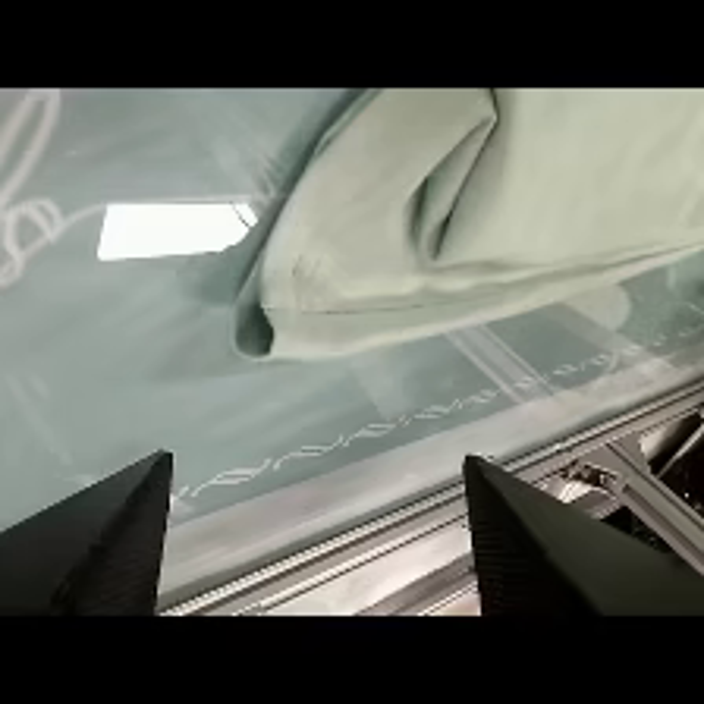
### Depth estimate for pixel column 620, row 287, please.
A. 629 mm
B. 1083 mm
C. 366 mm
C

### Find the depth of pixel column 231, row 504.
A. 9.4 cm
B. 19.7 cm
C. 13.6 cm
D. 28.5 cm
D

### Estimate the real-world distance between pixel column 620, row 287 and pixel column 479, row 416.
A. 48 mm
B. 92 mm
B

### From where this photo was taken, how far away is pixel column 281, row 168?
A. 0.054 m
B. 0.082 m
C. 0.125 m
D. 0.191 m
D

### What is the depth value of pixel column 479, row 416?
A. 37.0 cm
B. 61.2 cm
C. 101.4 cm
A

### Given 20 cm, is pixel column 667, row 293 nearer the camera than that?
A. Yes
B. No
B

